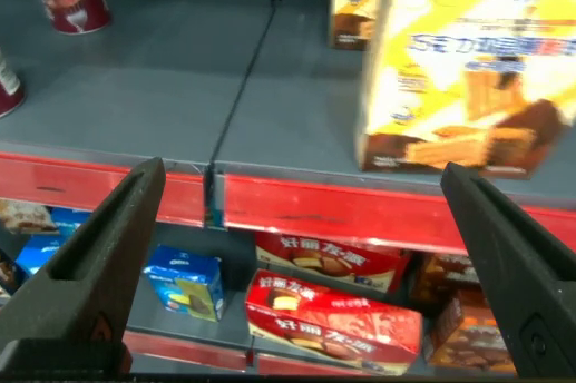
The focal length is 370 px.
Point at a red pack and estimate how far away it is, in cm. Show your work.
Position in the image: (357, 331)
Opposite edges: (246, 301), (418, 348)
Size in the image = √((418 - 246)² + (348 - 301)²) = 178 px
Real size ≈ 24.1 cm
Depth = focal length · real size / size in the image = 370 · 24.1 / 178 = 50.1 cm
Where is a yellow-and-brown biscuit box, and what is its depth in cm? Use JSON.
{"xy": [496, 53], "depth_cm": 19.0}
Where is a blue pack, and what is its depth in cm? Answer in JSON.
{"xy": [40, 248], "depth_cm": 54.4}
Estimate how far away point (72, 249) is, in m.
0.082
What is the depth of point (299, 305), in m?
0.516
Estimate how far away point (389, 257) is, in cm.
58.1
